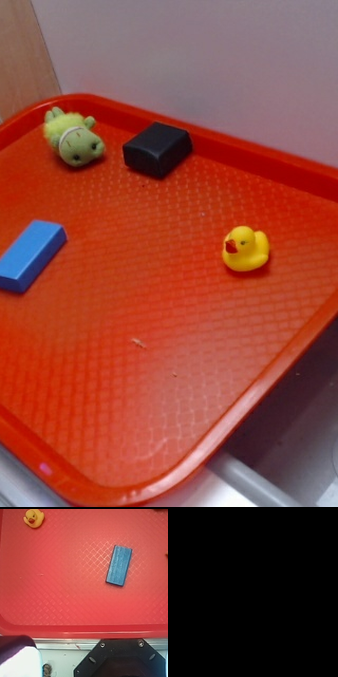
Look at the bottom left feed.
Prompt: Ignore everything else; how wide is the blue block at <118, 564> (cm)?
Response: Around 2.9 centimetres across.

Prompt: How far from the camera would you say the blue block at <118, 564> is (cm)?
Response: About 27.8 centimetres from the camera.

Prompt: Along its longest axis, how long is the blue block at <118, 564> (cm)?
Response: I'd say 6.2 centimetres.

